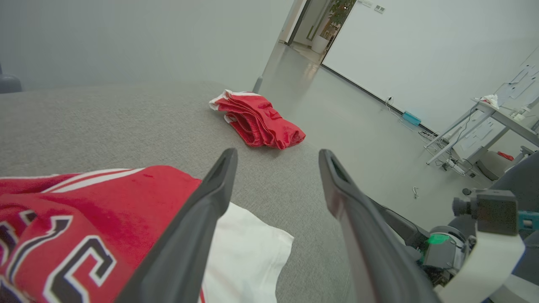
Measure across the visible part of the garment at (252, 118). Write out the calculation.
Actual span ≈ 15.4 cm
Endpoints: (223, 92), (286, 147)
Span in pixels = √((286 − 223)² + (147 − 92)²) = 84 px
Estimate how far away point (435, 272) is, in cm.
15.7
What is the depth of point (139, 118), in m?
0.299
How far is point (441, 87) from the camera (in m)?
2.857
